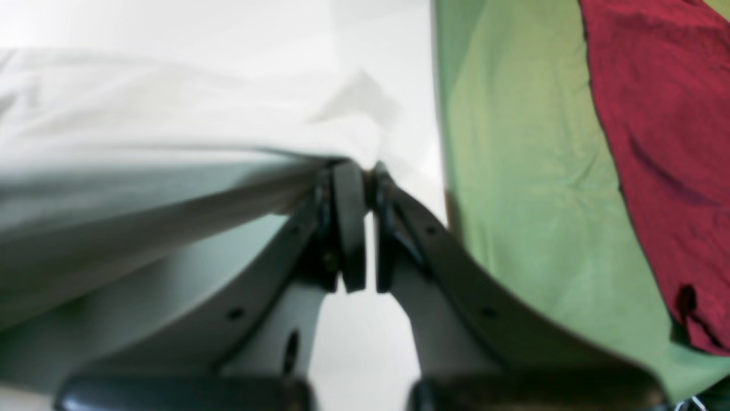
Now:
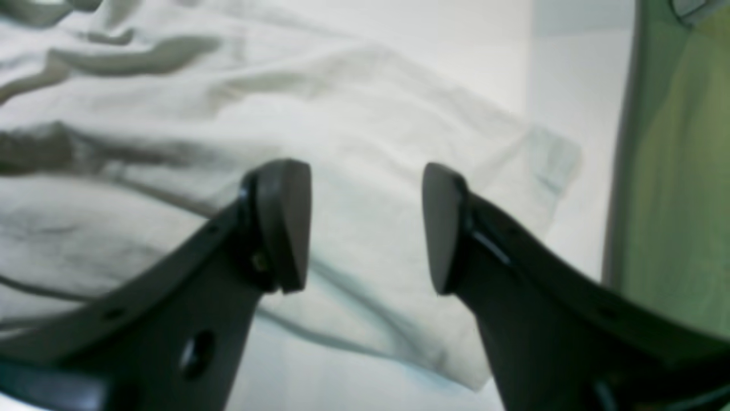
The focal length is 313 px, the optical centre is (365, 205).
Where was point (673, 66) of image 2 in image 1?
[474, 29]
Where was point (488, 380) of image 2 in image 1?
[359, 351]
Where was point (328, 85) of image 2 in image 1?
[137, 111]
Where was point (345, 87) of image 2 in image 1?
[155, 109]
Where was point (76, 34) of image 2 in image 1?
out of view
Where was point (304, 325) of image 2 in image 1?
hidden
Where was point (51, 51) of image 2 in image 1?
out of view
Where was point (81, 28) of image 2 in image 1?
out of view
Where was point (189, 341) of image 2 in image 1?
on the gripper
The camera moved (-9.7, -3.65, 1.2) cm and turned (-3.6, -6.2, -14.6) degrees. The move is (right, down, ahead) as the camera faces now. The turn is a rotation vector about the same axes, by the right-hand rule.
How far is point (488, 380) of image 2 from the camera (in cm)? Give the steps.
Match in image 1: (359, 351)
Lens distortion: small
Corrected for the turn = (359, 351) rotated by (3.6, 6.2, 14.6) degrees = (359, 326)
Shift in x = 359 - 488 = -129 px
Pixels from centre = 359 - 365 = -6 px
Depth = (focal length * move right - pixels from centre * move ahead) / shift = (313 * (-9.7) - (-6) * 1.2) / (-129) = (-3036.1 - (-7.2)) / (-129) = -3028.9 / (-129) = 23.5 cm
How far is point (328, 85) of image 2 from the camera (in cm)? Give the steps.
Match in image 1: (137, 111)
Lens distortion: small
Corrected for the turn = (137, 111) rotated by (3.6, 6.2, 14.6) degrees = (211, 48)
Shift in x = 211 - 328 = -117 px
Pixels from centre = 211 - 365 = -154 px
Depth = (focal length * move right - pixels from centre * move ahead) / shift = (313 * (-9.7) - (-154) * 1.2) / (-117) = (-3036.1 - (-184.8)) / (-117) = -2851.3 / (-117) = 24.4 cm
